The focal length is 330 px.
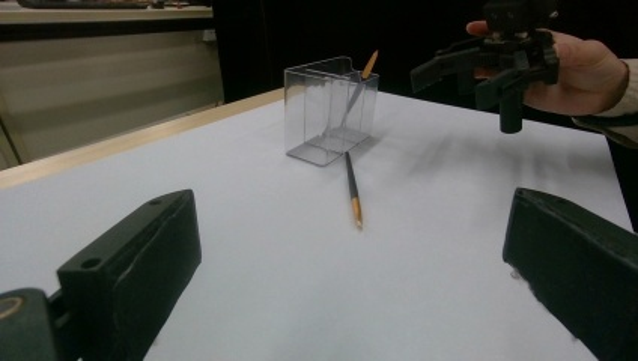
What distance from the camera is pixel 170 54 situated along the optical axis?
1.55m

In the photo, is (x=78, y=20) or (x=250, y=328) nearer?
(x=250, y=328)

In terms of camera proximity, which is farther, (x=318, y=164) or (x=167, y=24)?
(x=167, y=24)

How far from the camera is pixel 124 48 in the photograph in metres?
1.37

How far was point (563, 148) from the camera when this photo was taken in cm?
45.5

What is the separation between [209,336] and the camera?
7.42 inches

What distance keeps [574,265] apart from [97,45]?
163.2 centimetres

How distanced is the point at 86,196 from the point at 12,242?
0.07 metres

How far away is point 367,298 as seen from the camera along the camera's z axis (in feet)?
0.71

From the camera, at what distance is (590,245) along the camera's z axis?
0.06 m

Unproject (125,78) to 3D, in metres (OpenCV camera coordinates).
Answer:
(-0.843, -0.444, 1.411)

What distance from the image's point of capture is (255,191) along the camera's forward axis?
1.064 ft

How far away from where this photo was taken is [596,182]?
37.5cm

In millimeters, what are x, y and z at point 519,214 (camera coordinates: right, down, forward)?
(48, 8, 78)

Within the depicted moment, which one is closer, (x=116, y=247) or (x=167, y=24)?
(x=116, y=247)

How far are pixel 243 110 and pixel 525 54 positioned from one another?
436 mm

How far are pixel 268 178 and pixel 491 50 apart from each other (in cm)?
27.2
